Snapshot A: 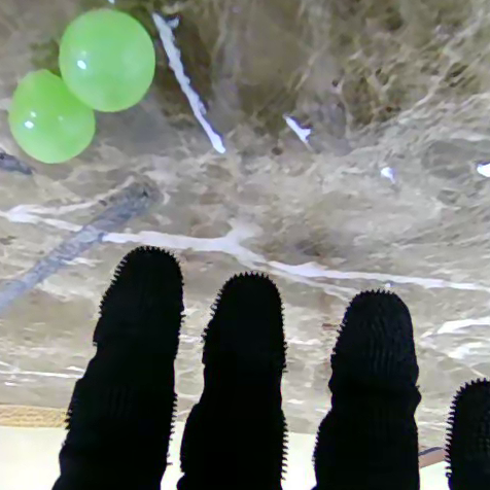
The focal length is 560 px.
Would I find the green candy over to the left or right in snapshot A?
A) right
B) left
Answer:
B) left
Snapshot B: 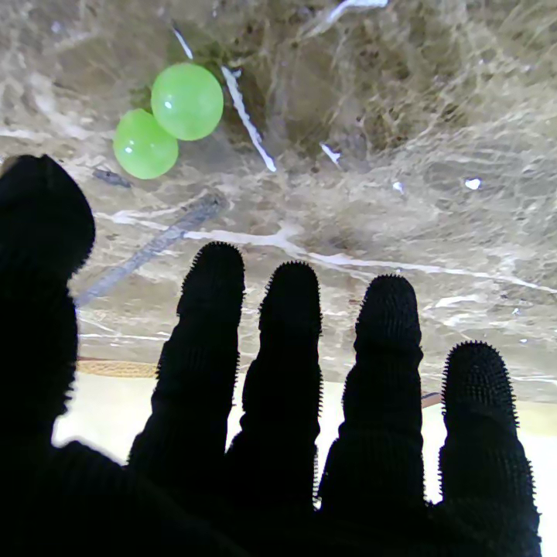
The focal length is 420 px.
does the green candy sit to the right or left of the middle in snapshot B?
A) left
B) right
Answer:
A) left
